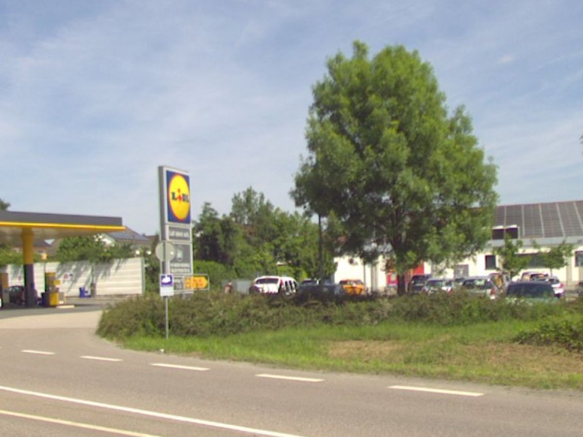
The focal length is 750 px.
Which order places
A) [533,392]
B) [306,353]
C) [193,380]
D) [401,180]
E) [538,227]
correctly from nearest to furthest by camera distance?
1. [533,392]
2. [193,380]
3. [306,353]
4. [401,180]
5. [538,227]

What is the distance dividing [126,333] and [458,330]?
10196 mm

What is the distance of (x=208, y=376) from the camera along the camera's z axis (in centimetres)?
1356

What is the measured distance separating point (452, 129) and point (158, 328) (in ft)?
34.0

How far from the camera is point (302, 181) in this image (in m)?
22.2

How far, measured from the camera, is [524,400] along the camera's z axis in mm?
9793

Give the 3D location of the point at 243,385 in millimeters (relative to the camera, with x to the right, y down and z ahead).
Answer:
(-772, 2643, 11988)

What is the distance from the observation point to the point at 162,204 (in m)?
28.2

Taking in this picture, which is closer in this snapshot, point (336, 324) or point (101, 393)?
point (101, 393)

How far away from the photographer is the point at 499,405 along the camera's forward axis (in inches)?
370

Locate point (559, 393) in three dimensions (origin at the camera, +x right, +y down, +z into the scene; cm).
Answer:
(372, 238, 1044)

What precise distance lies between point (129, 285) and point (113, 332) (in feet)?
139

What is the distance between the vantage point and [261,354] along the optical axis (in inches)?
681

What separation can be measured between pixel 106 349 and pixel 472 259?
10.7 m

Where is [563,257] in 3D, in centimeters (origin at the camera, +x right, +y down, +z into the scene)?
(2342, 331, 6573)

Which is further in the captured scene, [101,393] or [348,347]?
[348,347]

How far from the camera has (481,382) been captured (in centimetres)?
1184

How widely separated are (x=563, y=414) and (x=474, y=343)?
7.80 metres

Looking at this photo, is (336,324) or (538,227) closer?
(336,324)

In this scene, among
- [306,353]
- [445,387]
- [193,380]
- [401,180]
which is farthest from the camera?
[401,180]

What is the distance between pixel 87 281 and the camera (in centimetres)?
6606

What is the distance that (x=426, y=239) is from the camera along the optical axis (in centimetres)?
2033

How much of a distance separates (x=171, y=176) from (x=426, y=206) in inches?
474
